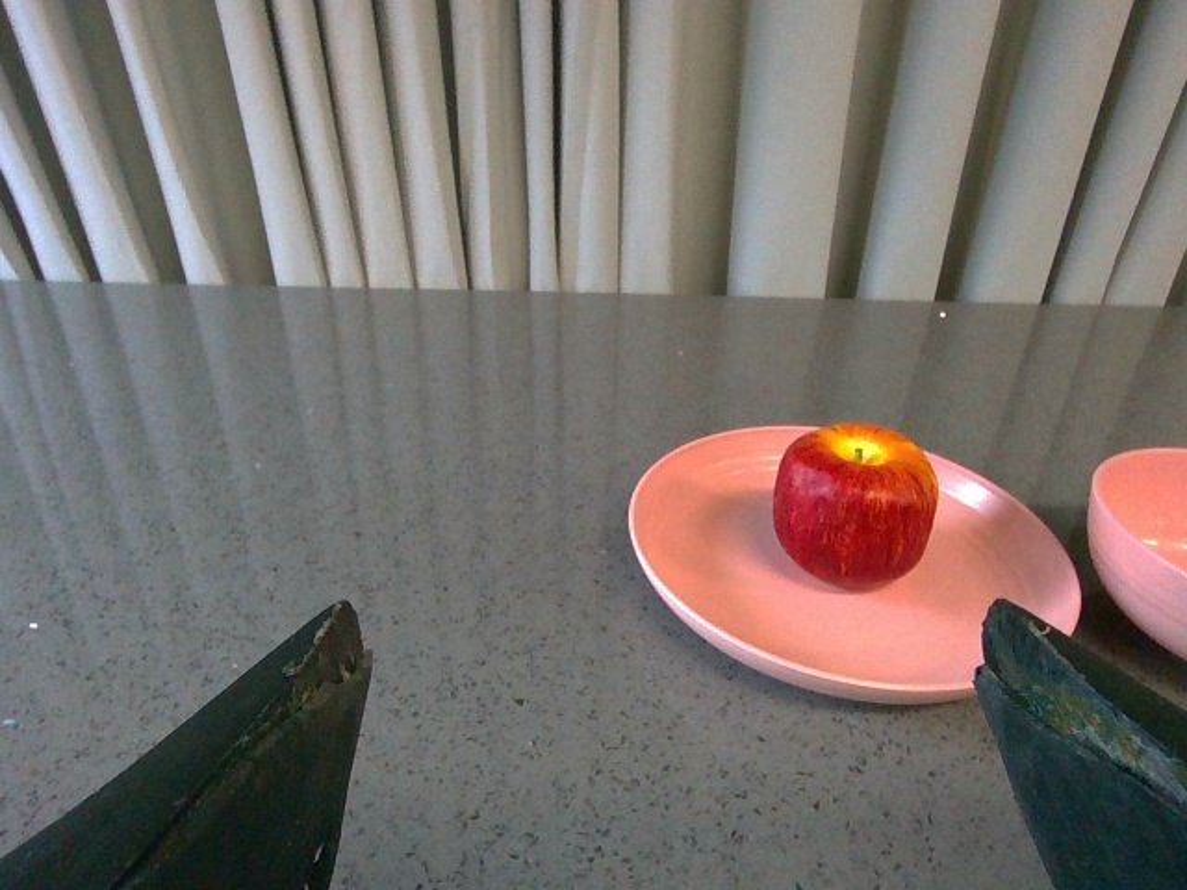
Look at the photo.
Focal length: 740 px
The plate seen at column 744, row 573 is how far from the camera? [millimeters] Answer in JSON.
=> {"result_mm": 349}
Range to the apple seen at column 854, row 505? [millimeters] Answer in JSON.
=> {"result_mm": 301}
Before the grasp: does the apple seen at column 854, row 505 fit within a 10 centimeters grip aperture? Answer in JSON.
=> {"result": true}
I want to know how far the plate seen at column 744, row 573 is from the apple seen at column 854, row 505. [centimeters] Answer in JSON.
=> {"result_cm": 6.9}
